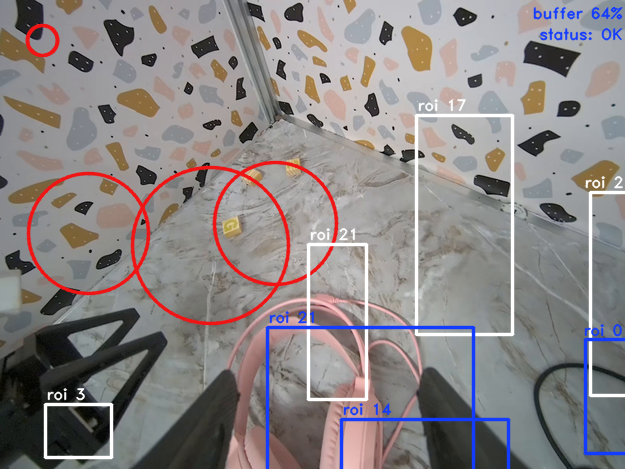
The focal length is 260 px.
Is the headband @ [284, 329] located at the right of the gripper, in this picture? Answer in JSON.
{"answer": false}

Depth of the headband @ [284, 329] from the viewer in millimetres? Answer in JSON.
{"answer_mm": 360}

